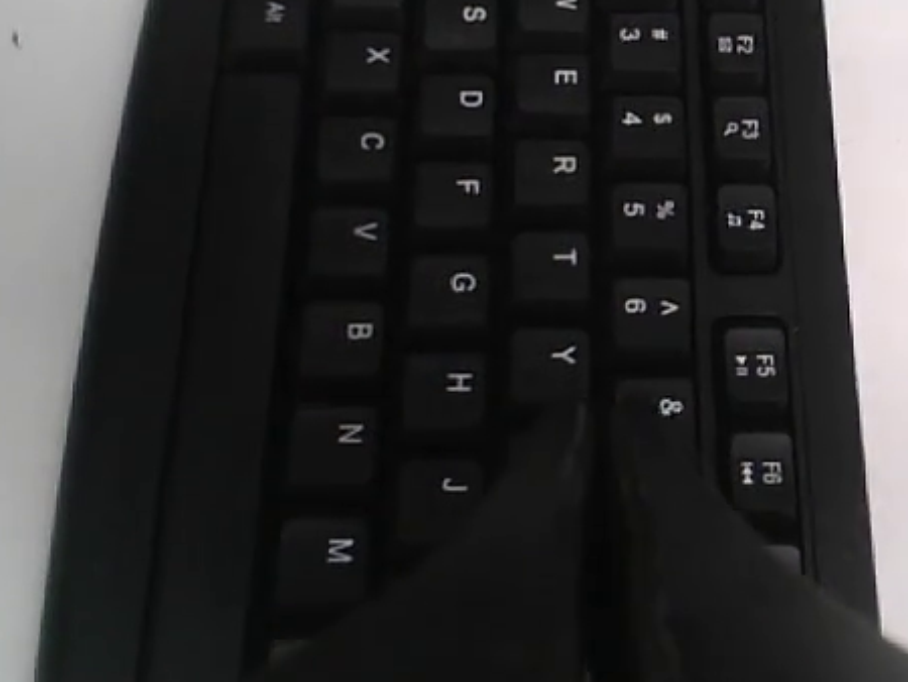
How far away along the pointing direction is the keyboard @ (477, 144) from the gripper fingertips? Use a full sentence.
The forward offset of the keyboard @ (477, 144) from the gripper's fingertips along the gripper's axis is 90 millimetres.
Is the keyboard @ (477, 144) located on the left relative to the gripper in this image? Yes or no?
yes
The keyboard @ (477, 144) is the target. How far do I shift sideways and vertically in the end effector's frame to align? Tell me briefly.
Move 22 millimetres to the left and 23 millimetres up.
